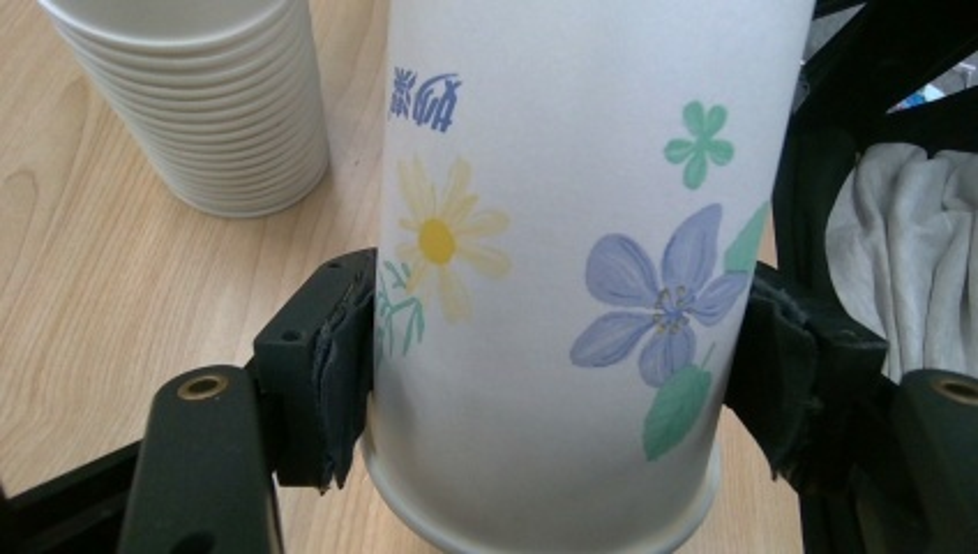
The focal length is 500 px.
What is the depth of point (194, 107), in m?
0.153
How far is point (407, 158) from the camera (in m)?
0.067
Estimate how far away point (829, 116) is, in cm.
35.9
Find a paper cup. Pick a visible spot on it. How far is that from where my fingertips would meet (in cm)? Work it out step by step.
Where the fingertips would meet: pixel (531, 310), depth ≈ 11.4 cm
Paper cup: pixel (589, 114), depth ≈ 5.5 cm
Ahead = object depth - fingertip depth = 5.5 - 11.4 = -5.9 cm
Right of the fingertips ≈ 0.1 cm
Down from the fingertips ≈ -2.5 cm
Distance = sqrt(ahead^2 + right^2 + down^2) = sqrt((-5.9)^2 + 0.1^2 + (-2.5)^2) = 6.4 cm
